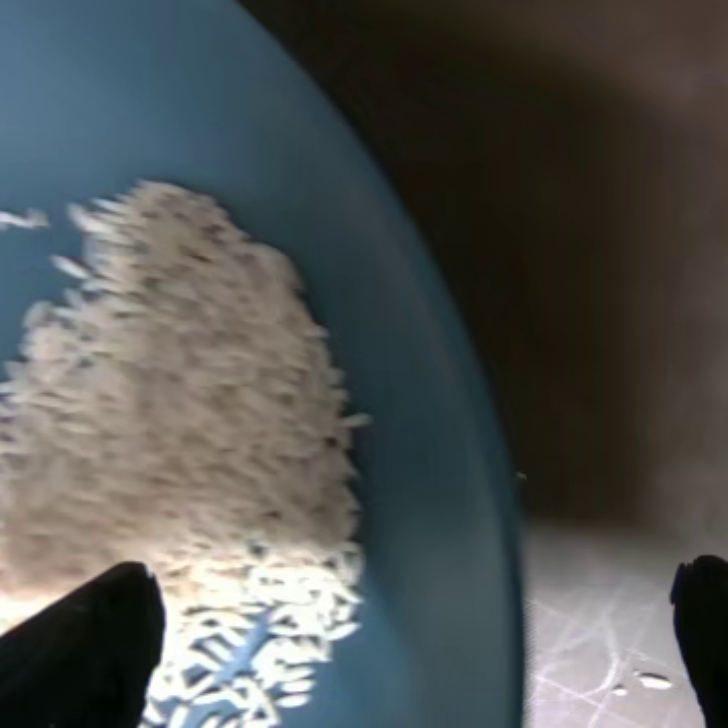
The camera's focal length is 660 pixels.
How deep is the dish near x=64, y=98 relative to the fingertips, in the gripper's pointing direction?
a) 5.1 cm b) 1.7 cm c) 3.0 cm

a) 5.1 cm

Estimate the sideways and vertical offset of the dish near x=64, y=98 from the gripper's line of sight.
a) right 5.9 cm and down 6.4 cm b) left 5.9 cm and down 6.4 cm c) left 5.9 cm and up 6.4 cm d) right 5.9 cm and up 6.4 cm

c) left 5.9 cm and up 6.4 cm

